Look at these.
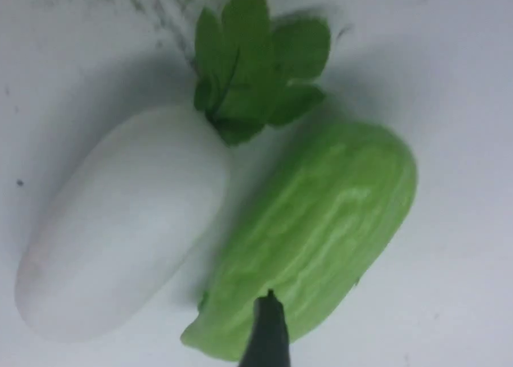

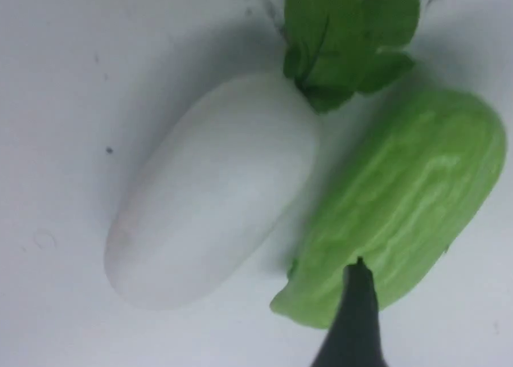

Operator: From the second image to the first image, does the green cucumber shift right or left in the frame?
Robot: Left.
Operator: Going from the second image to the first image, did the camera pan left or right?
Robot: Right.
